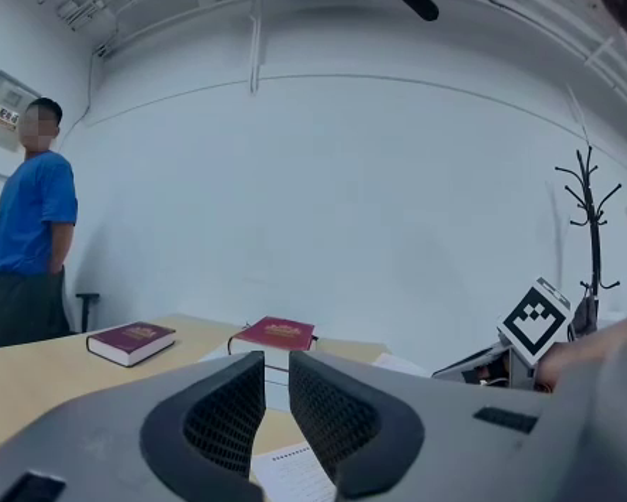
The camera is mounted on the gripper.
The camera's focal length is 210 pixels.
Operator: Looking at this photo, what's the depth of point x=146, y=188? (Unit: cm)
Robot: 96.3
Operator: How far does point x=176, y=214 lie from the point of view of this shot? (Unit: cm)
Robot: 94.4
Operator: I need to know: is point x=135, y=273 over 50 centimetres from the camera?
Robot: yes
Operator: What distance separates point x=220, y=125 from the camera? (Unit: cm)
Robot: 99.4
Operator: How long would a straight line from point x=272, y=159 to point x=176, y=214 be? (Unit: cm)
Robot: 57.2
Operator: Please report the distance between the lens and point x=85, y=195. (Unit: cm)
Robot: 97.1
